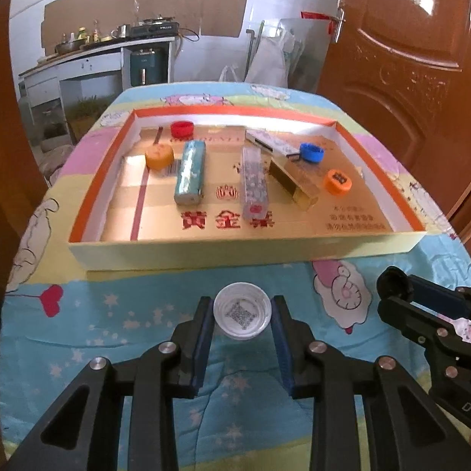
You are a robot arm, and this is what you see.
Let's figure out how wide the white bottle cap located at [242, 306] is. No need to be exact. 3 cm
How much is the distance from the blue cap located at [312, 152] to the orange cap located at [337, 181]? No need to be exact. 5 cm
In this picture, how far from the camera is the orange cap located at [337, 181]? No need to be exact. 22 cm
